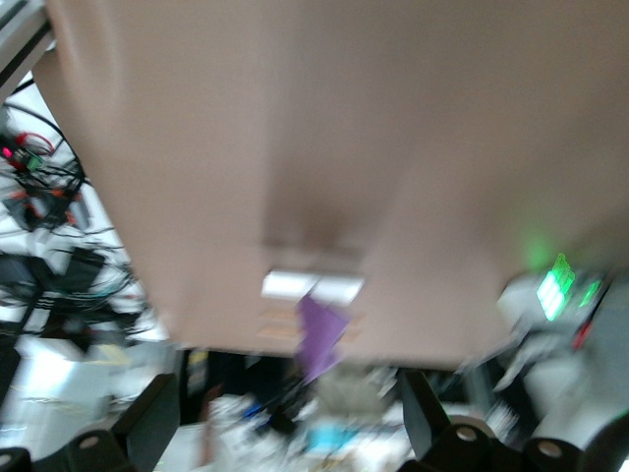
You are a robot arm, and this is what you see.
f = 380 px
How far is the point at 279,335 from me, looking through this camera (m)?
1.27m
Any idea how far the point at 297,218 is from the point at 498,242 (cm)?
44cm
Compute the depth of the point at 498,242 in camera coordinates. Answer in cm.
82cm
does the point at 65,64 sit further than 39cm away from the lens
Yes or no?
Yes
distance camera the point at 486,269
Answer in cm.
91cm
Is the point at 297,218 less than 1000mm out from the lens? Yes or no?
Yes
